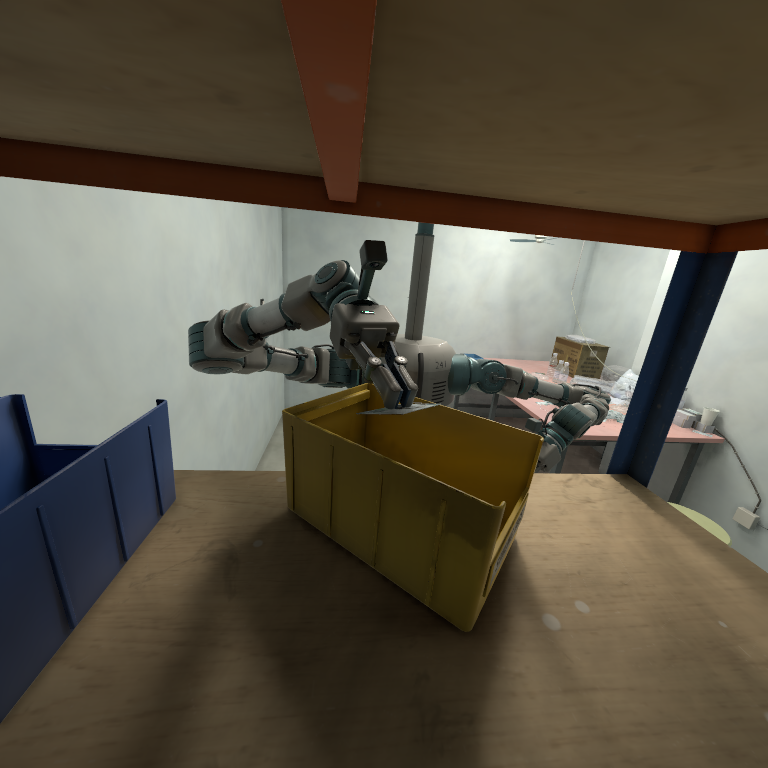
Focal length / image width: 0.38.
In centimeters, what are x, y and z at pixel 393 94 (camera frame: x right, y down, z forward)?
(0.5, -16.5, 18.2)

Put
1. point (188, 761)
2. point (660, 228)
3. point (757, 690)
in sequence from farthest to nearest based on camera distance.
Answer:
point (660, 228) → point (757, 690) → point (188, 761)

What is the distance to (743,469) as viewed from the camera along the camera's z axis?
1860 mm

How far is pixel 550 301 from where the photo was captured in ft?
11.816

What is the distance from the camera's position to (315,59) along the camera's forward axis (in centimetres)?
12.6

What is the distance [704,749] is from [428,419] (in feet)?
1.022

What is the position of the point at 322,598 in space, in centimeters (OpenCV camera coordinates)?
(-5.3, 18.5, 27.6)

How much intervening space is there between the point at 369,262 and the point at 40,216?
83.4 cm

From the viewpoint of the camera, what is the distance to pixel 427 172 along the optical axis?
0.995 feet

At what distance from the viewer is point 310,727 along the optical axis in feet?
0.644

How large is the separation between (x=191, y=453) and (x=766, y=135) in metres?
1.710

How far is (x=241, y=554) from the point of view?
0.312 metres

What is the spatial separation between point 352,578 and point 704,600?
33.5 cm

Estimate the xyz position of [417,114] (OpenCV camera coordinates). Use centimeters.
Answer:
(2.1, -17.0, 20.2)

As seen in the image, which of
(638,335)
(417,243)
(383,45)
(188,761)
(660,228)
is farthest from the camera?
(638,335)

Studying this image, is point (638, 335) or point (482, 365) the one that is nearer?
point (482, 365)

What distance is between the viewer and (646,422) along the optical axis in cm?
49.1

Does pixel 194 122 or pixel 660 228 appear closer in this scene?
pixel 194 122

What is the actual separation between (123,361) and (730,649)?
1.309 m

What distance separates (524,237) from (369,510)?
3.788 metres

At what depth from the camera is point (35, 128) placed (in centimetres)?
27.7

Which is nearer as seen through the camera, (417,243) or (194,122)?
(194,122)

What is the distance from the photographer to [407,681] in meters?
0.223
